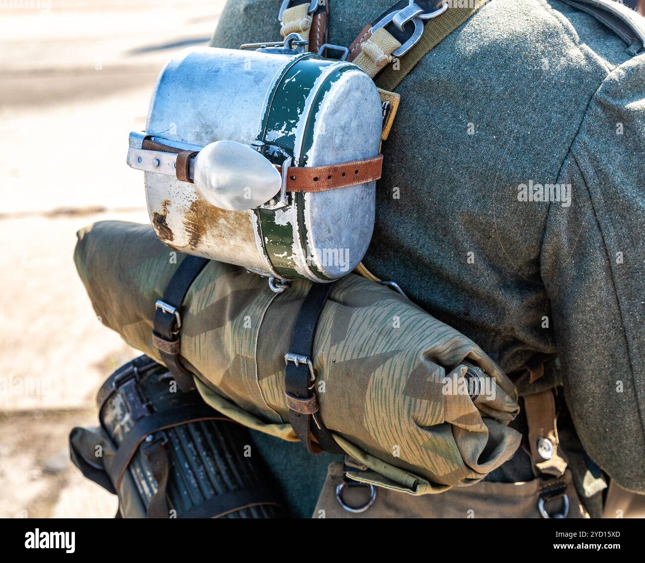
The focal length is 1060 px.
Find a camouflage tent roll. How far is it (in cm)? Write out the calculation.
Position in the image: (355, 360)
Opposite edges: (75, 257), (516, 444)
Apparent size = √((516 − 75)² + (444 − 257)²) = 479 px
True size ≈ 35.1 cm
Distance = focal length × true size / apparent size = 1060 × 35.1 / 479 = 77.7 cm
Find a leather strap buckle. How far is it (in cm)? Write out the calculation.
Position in the image: (300, 361)
Opposite edges: (287, 352), (315, 377)
Apparent size = √((315 − 287)² + (377 − 352)²) = 38 px
True size ≈ 2.7 cm
Distance = focal length × true size / apparent size = 1060 × 2.7 / 38 = 75.3 cm
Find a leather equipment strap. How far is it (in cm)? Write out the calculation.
Position in the image: (294, 173)
Opposite edges: (141, 146), (379, 177)
Apparent size = √((379 − 141)² + (177 − 146)²) = 240 px
True size ≈ 16.7 cm
Distance = focal length × true size / apparent size = 1060 × 16.7 / 240 = 73.8 cm
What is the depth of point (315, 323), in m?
0.770
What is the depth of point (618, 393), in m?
0.786
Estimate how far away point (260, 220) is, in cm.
74.5
